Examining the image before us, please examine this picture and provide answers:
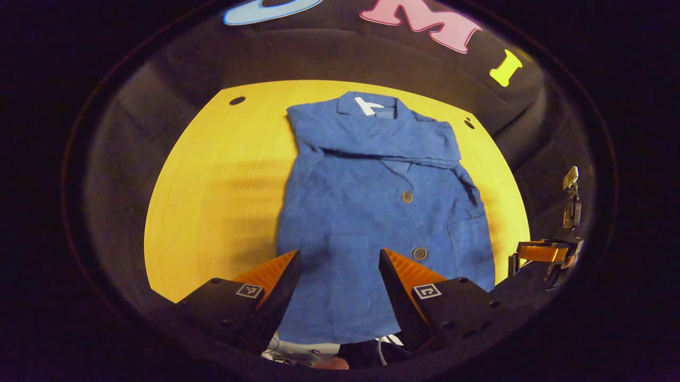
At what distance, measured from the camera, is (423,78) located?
402 mm

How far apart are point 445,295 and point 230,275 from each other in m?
0.274

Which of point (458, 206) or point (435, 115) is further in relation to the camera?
point (435, 115)

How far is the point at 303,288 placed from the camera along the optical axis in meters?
0.192

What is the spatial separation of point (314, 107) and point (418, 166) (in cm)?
26.9

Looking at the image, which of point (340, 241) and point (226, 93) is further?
point (226, 93)

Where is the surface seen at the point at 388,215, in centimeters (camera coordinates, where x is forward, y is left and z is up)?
(25.2, -7.4, -3.2)

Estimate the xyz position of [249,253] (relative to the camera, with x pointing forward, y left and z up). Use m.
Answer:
(0.219, 0.136, -0.098)

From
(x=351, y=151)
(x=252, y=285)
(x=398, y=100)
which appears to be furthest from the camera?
(x=398, y=100)

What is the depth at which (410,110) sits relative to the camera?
16.24 inches

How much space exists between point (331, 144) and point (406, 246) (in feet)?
0.761

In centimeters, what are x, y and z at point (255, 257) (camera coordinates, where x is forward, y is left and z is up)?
(21.7, 12.6, -10.3)

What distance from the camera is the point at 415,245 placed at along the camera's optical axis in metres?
0.227

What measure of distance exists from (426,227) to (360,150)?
188 millimetres

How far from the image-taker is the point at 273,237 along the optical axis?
0.234m

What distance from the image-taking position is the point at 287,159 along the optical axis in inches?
11.77

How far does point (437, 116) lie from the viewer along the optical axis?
1.469 feet

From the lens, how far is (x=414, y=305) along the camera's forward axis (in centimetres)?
6.1

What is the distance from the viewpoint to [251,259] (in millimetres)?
214

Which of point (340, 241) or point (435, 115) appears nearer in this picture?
point (340, 241)

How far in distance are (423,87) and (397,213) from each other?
22.52 inches

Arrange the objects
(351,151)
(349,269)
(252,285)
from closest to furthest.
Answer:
1. (252,285)
2. (349,269)
3. (351,151)

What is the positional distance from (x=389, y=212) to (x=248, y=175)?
0.833ft
